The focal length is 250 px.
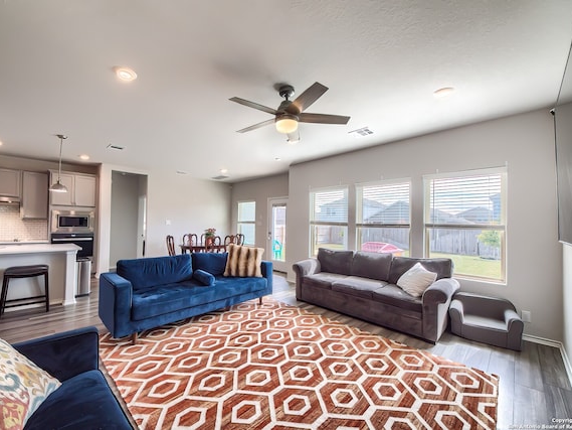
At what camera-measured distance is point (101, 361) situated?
7.65 ft

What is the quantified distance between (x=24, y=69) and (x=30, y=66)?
10cm

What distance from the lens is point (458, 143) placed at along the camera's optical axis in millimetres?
3689

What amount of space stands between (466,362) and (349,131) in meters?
3.06

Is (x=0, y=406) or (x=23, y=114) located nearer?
(x=0, y=406)

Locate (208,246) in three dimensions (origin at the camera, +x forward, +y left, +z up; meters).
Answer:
(6.14, 1.93, -0.77)

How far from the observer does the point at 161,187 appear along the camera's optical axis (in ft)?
22.0

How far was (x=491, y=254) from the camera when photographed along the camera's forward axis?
3.50 meters

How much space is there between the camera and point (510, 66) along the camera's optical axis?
230cm

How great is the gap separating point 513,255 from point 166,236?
7.07 meters

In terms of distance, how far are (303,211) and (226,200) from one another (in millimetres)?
3662

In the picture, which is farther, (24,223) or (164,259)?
(24,223)

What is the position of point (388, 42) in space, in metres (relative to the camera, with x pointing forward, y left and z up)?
(1.95, -0.76, 1.29)

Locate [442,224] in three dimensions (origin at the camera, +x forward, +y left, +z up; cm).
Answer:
(386, -229, -13)

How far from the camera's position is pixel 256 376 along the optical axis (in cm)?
222

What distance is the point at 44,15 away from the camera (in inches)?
62.2

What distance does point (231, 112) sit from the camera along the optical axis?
3.05 meters

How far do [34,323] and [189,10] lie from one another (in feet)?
13.1

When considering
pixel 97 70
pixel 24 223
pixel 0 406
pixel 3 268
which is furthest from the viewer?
pixel 24 223

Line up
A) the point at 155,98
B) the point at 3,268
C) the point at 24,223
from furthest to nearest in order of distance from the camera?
the point at 24,223, the point at 3,268, the point at 155,98

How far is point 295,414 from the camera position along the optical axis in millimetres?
1808

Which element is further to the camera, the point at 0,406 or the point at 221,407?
the point at 221,407

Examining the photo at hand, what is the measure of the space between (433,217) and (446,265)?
77 centimetres
